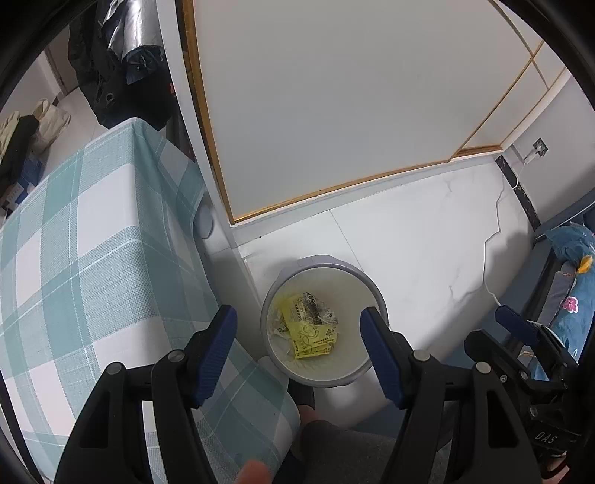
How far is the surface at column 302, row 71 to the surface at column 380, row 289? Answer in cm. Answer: 54.5 centimetres.
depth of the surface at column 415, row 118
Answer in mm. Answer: 361 millimetres.
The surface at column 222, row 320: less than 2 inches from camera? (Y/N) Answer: N.
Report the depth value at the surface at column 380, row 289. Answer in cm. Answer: 59.2 centimetres.
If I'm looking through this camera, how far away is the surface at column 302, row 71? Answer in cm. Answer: 19.9 centimetres.
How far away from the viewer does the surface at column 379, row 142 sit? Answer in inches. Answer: 16.2 inches.
